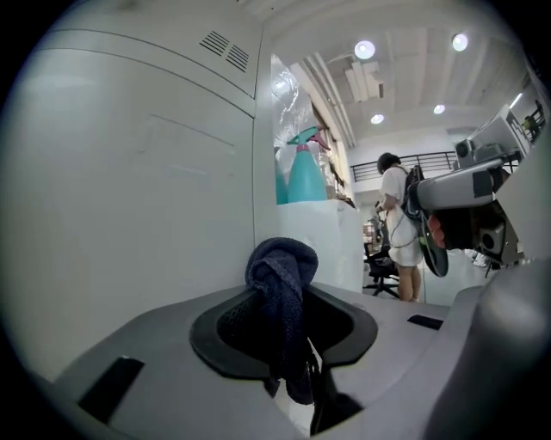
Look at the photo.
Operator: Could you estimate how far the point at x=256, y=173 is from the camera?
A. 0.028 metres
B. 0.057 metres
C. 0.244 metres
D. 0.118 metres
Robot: D
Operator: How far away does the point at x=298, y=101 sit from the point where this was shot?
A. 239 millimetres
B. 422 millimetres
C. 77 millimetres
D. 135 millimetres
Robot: B
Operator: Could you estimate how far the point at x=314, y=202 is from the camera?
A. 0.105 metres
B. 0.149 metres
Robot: B
